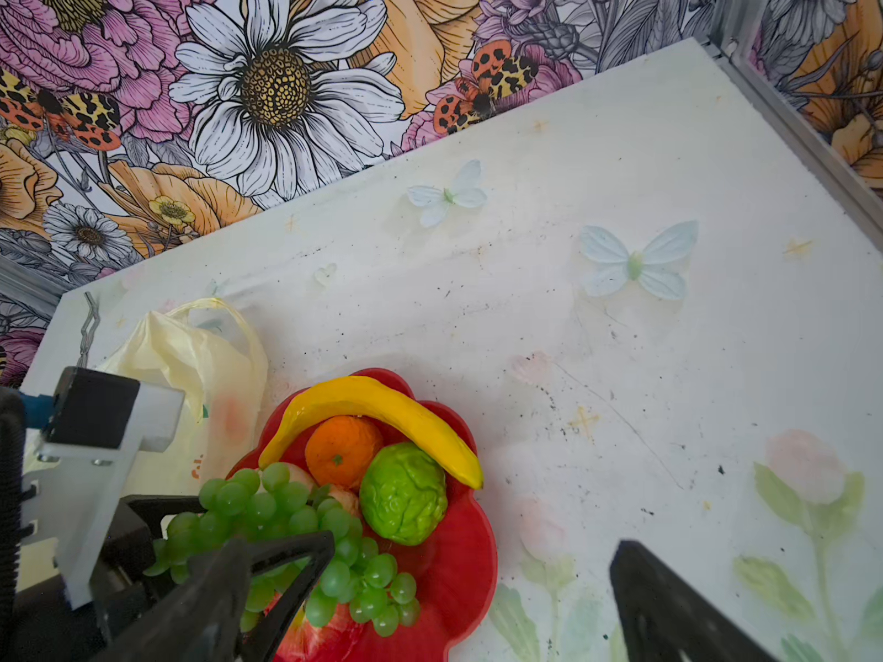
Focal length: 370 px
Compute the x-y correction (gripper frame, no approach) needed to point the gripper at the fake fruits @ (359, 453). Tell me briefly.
Go 57 millimeters left and 124 millimeters down.
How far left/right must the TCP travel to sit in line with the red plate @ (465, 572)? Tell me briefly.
From here, 27 millimeters right.
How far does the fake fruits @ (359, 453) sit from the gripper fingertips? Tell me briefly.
That's about 226 millimeters.
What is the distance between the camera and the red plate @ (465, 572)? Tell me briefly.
The depth is 265 millimeters.
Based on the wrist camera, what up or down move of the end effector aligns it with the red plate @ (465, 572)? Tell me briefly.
Looks like 164 millimeters down.
